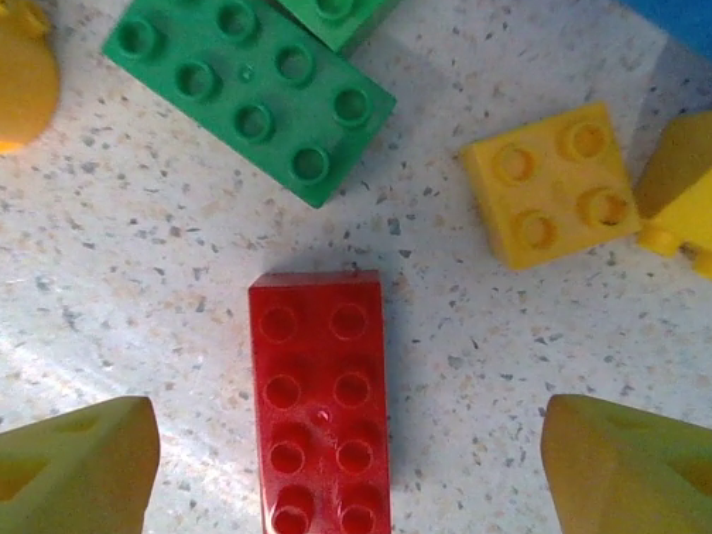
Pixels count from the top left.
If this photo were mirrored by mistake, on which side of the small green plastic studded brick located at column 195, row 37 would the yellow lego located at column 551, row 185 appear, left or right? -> left
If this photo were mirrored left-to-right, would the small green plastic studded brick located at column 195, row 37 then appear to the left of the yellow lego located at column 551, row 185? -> no
